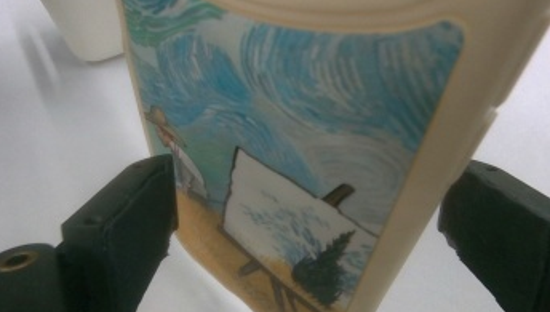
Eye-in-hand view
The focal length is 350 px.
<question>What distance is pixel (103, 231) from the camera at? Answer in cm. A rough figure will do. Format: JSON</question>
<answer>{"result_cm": 6}</answer>
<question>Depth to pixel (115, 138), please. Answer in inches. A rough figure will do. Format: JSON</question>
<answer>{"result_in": 9}</answer>
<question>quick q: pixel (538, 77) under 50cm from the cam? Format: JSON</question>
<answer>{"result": true}</answer>
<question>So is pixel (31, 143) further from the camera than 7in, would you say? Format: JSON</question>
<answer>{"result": true}</answer>
